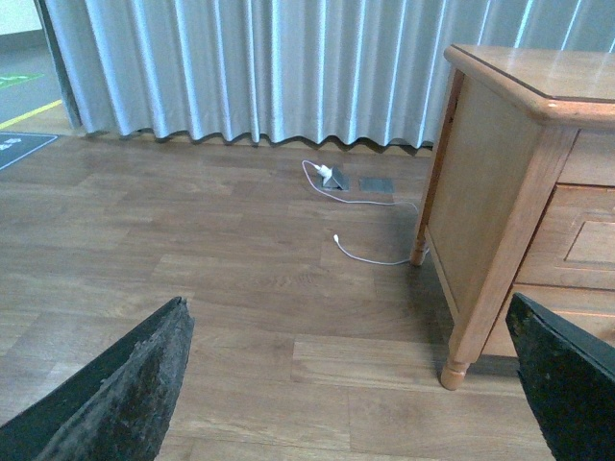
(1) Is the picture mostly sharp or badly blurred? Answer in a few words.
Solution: Mostly sharp
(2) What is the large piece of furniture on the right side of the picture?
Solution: It is a wooden cabinet with drawers.
(3) Give me the depth of the floor socket at (346,183). Report lengths in inches. Return JSON.
Solution: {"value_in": 54.5}
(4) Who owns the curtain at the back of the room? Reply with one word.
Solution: Unknown
(5) camera to the surface at (538,223) distance pls
Report lengths in inches. Return JSON.
Solution: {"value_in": 18.5}
